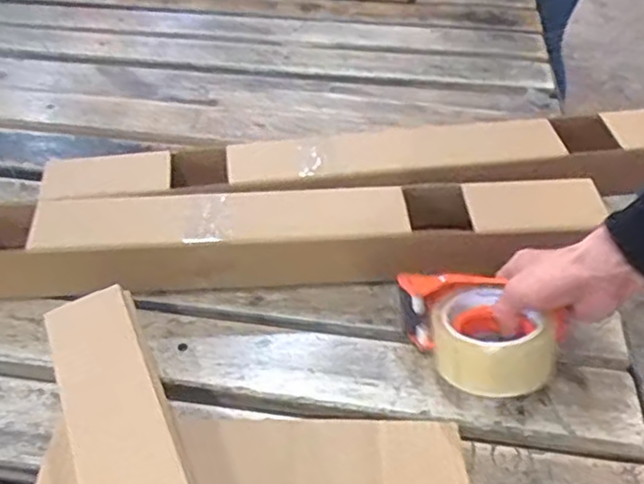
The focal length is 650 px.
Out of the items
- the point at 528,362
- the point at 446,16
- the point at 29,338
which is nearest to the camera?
the point at 528,362

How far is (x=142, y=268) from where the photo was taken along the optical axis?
66.3 centimetres

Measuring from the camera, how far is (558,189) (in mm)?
712

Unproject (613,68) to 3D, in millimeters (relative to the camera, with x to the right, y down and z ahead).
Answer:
(932, -554, 2155)

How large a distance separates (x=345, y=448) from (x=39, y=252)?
1.135 ft

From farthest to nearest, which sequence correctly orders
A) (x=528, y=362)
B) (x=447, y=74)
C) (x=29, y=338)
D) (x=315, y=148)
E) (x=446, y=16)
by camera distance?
(x=446, y=16) > (x=447, y=74) > (x=315, y=148) > (x=29, y=338) > (x=528, y=362)

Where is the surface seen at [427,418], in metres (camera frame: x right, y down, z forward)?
(0.092, 0.155, 0.577)

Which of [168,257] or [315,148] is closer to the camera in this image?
[168,257]

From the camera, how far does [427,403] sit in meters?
0.591

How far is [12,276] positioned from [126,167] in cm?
16.8

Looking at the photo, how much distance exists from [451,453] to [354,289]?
20.4 cm

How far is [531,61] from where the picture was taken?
1.049 metres

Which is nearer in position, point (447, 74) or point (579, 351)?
point (579, 351)

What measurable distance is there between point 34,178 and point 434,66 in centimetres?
61.1

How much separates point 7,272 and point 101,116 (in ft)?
1.177

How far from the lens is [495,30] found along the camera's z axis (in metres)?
1.121

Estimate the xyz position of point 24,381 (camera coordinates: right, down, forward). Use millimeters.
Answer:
(-277, 130, 594)

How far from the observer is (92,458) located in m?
0.447

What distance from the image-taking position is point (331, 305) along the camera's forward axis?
26.73 inches

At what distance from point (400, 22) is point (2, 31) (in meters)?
0.683

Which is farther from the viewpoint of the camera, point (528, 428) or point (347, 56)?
point (347, 56)

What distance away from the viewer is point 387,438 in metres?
0.558

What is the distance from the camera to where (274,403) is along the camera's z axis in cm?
58.7
